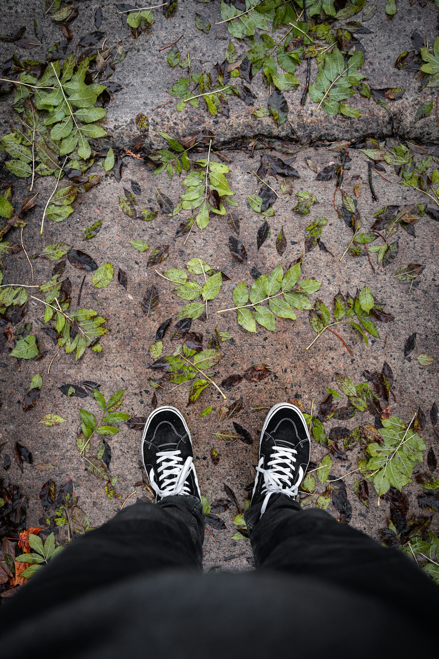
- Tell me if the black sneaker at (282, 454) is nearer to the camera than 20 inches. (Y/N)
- N
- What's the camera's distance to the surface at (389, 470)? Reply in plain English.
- Somewhere near 30.0 inches.
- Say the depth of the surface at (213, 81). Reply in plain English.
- It's roughly 29.6 inches from the lens.
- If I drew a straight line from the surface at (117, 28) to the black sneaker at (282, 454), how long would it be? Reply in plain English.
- It's about 33.3 inches.
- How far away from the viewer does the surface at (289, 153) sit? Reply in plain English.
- I'd estimate 30.4 inches.
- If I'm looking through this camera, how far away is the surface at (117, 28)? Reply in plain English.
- Its depth is about 29.5 inches.
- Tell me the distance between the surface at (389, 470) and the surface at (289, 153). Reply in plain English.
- Around 24.8 inches, point to point.
